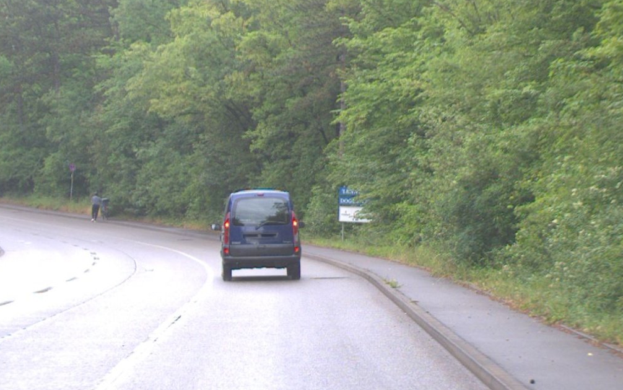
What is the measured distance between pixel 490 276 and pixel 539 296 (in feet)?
23.4

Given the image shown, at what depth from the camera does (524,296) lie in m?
31.0

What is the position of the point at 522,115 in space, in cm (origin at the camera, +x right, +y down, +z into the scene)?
(432, -162, 4353)

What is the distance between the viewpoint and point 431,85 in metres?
54.8

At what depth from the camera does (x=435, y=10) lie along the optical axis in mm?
62968

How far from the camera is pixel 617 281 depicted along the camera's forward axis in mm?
24673

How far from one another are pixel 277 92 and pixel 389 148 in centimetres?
1242

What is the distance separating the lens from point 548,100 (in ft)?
127

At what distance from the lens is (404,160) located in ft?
208

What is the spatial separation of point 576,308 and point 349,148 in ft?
139

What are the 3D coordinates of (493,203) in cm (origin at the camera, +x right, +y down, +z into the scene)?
(322, 15, 3759)

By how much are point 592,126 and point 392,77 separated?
2911 cm

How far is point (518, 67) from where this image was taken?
43.0 m

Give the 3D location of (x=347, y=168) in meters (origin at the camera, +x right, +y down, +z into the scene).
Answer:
(1.30, -0.94, 76.39)

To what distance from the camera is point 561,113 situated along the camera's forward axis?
38474 millimetres

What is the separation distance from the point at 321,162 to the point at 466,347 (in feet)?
187

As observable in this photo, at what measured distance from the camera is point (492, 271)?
3827cm
